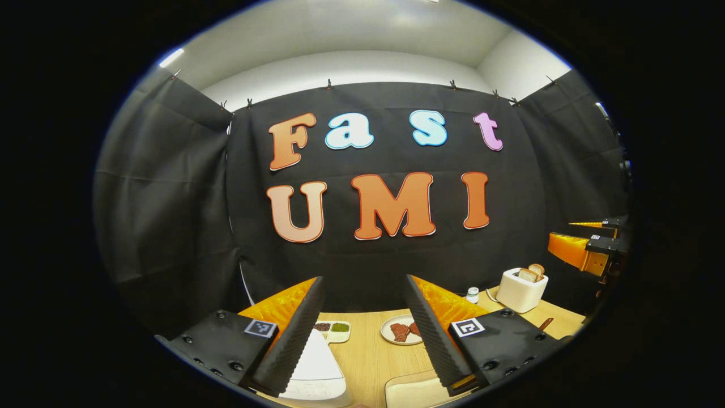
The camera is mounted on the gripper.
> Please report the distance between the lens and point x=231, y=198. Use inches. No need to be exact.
Point x=231, y=198 appears at a camera distance of 35 inches.
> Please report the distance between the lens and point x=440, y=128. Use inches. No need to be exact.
Point x=440, y=128 appears at a camera distance of 32 inches.
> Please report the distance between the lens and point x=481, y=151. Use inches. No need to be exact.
Point x=481, y=151 appears at a camera distance of 31 inches.
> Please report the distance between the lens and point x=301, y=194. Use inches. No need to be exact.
Point x=301, y=194 appears at a camera distance of 33 inches.
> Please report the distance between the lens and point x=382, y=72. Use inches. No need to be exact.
Point x=382, y=72 appears at a camera distance of 38 inches.
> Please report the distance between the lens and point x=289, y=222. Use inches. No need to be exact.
Point x=289, y=222 appears at a camera distance of 33 inches.
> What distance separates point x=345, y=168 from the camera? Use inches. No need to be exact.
The camera is separated from point x=345, y=168 by 32 inches.
